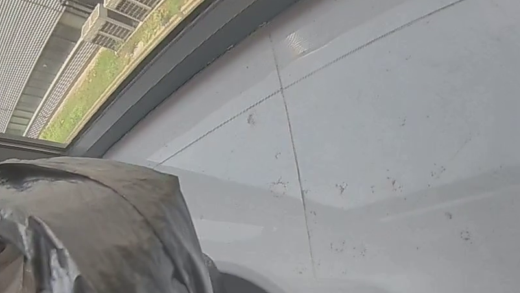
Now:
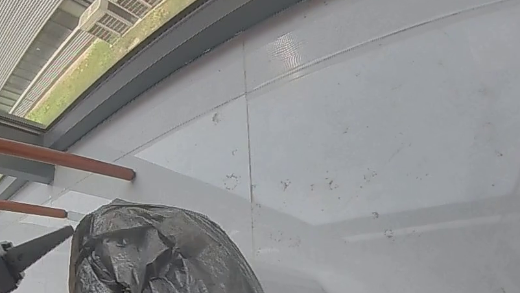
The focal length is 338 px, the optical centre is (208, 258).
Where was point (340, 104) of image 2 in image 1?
[393, 93]
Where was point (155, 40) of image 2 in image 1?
[171, 43]
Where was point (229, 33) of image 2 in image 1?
[252, 25]
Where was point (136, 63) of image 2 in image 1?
[154, 69]
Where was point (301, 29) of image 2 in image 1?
[334, 13]
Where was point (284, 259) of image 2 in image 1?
[349, 271]
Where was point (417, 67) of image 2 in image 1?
[474, 45]
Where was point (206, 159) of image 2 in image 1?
[246, 166]
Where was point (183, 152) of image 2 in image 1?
[218, 160]
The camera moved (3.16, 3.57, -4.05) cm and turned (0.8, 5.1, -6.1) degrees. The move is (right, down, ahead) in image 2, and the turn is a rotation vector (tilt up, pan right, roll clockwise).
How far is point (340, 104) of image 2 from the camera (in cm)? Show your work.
Match in image 1: (393, 93)
Lens distortion: too large to triangulate
Depth ≈ 41.1 cm
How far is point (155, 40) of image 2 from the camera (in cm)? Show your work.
Match in image 1: (171, 43)
Lens distortion: too large to triangulate
Depth ≈ 63.7 cm
